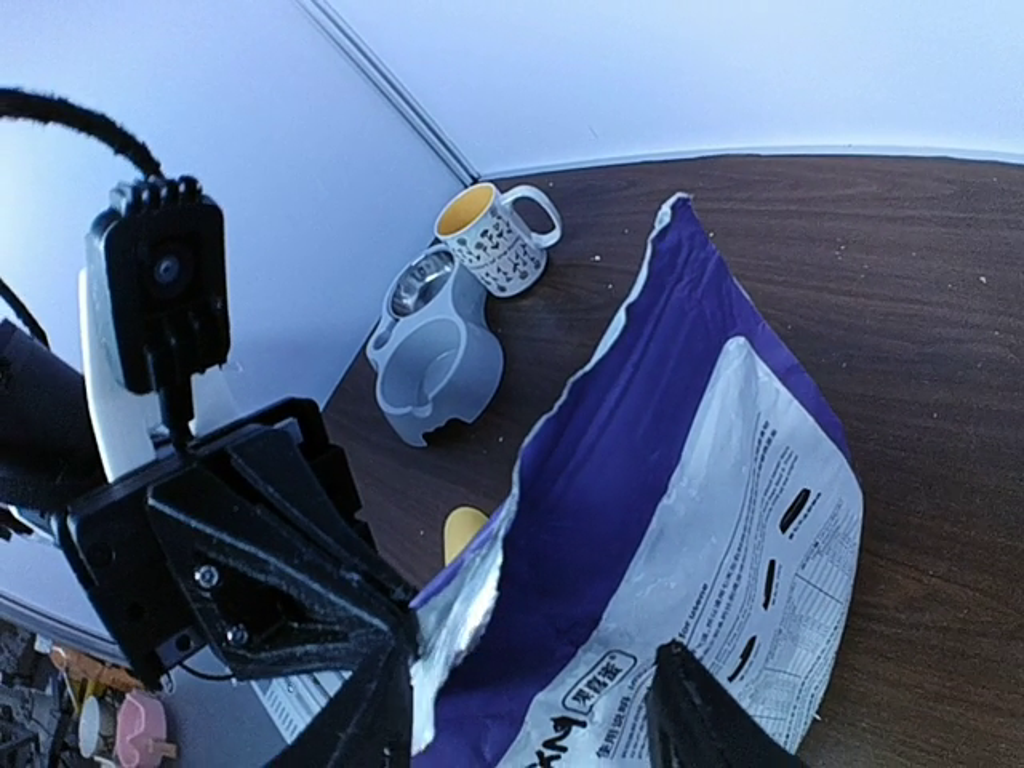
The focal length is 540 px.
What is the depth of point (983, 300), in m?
0.322
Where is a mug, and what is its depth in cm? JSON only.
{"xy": [482, 228], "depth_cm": 58.0}
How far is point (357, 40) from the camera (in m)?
0.742
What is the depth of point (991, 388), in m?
0.291
